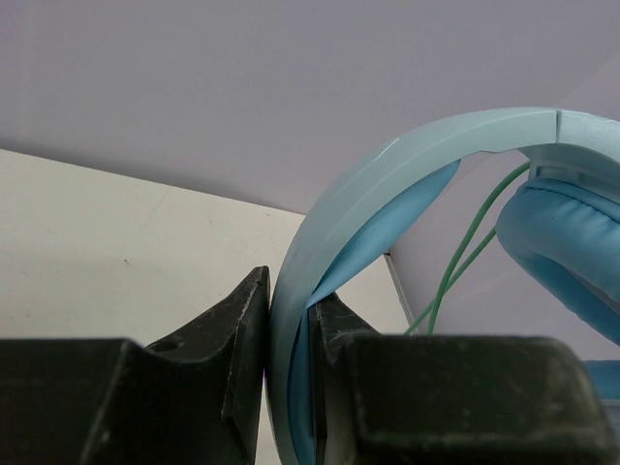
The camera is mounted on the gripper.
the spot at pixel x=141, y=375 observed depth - 0.040 meters
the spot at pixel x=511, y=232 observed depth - 0.154 meters
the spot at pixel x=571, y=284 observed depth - 0.153 meters
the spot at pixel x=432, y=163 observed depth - 0.109 meters
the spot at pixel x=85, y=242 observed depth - 0.547 meters
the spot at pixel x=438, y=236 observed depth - 0.898 meters
